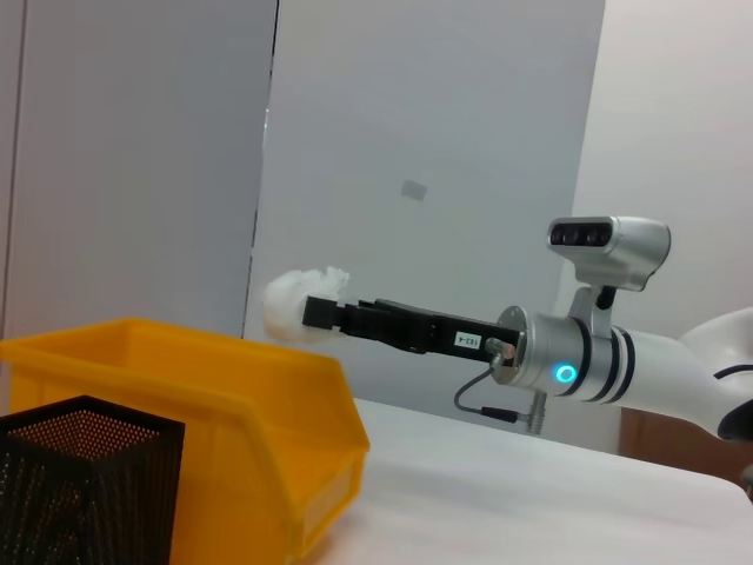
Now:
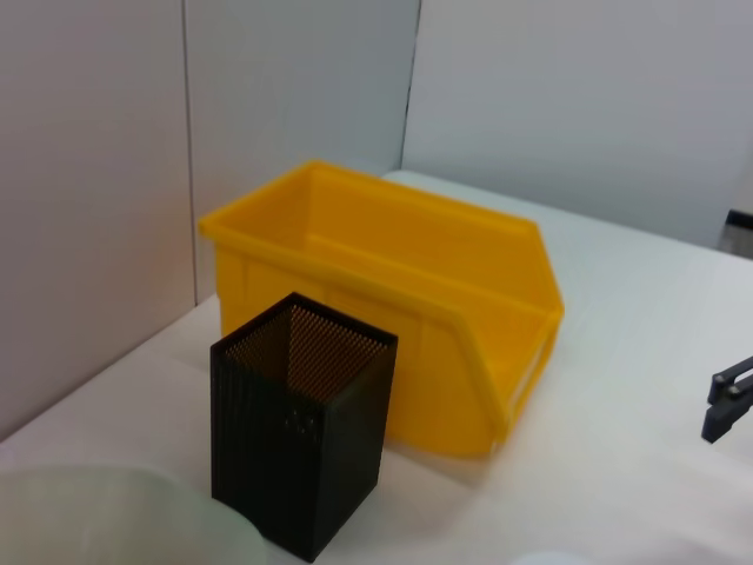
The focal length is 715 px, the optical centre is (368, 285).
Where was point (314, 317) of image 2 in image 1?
[103, 418]
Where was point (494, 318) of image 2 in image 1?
[304, 458]
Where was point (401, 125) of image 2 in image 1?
[240, 330]
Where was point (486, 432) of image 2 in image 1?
[280, 543]
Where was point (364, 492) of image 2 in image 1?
out of view
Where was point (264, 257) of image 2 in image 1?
[60, 372]
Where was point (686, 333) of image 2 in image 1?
[496, 491]
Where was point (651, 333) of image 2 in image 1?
[463, 491]
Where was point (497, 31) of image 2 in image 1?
[324, 248]
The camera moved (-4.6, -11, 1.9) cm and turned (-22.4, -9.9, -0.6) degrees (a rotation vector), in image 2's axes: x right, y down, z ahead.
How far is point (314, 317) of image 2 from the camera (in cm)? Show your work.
Match in image 1: (103, 418)
Lens distortion: small
With the camera's turn undone = (103, 418) rotated by (22.4, 9.9, 0.6) degrees = (237, 132)
Parallax in y = 132 - 317 = -185 px
Pixels from centre = 132 - 285 = -153 px
Depth = (focal length · move down - pixels from centre · move ahead) / parallax = (715 · (-11) - (-153) · 1.9) / (-185) = (-7865 - (-290.7)) / (-185) = -7574.3 / (-185) = 40.9 cm
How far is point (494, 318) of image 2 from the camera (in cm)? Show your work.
Match in image 1: (304, 458)
Lens distortion: small
With the camera's turn undone = (304, 458) rotated by (22.4, 9.9, 0.6) degrees = (429, 174)
Parallax in y = 174 - 318 = -144 px
Pixels from centre = 174 - 285 = -111 px
Depth = (focal length · move down - pixels from centre · move ahead) / parallax = (715 · (-11) - (-111) · 1.9) / (-144) = (-7865 - (-210.9)) / (-144) = -7654.1 / (-144) = 53.2 cm
